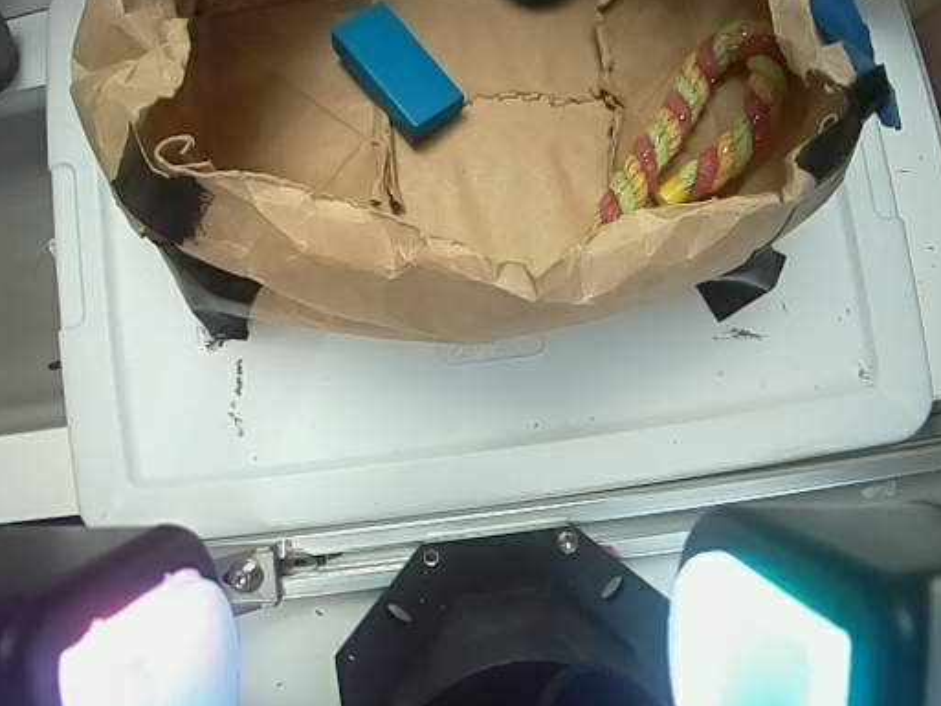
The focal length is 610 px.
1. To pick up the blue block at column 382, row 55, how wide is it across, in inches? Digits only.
1.3
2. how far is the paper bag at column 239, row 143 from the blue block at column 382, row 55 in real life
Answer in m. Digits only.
0.080
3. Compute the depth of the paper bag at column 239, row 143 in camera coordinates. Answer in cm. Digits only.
28.8
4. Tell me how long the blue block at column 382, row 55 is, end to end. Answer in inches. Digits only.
2.5
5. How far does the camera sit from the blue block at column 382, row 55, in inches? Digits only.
10.7
